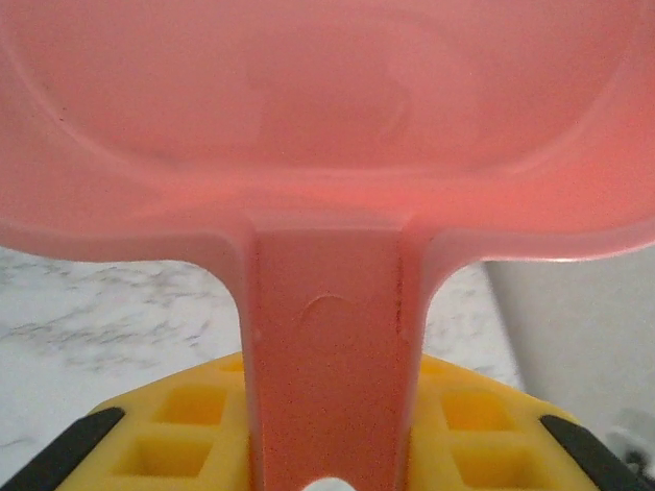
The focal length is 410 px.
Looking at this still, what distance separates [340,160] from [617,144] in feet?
0.161

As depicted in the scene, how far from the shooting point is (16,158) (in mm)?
67

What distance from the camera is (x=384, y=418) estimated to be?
69mm

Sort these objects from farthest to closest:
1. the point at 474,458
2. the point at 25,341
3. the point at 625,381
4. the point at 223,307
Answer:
the point at 625,381 > the point at 223,307 > the point at 25,341 > the point at 474,458

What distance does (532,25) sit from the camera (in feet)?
0.240

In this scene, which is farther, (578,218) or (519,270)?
(519,270)

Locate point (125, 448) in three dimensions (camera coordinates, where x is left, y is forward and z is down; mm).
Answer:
(31, 62, 31)

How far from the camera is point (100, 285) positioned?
0.350 metres

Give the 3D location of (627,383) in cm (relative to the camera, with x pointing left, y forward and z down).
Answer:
(-47.3, 63.8, 21.7)

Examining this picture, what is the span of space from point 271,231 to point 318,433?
0.117 ft

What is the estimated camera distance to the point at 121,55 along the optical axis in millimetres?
74

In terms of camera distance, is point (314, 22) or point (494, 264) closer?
point (314, 22)

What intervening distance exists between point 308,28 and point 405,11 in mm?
18

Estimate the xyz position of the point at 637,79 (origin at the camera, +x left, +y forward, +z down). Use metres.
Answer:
(-0.054, 0.070, -0.029)

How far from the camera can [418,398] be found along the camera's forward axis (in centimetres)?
7.3

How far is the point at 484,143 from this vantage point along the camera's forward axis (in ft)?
0.261

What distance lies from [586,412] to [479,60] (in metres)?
0.807

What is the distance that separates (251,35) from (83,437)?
2.89 inches

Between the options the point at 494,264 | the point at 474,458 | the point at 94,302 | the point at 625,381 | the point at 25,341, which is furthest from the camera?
the point at 494,264

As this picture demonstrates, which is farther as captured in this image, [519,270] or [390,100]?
[519,270]

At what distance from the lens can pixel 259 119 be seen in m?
0.079

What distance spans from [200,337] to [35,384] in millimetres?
132

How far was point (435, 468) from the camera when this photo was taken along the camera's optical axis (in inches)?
2.27
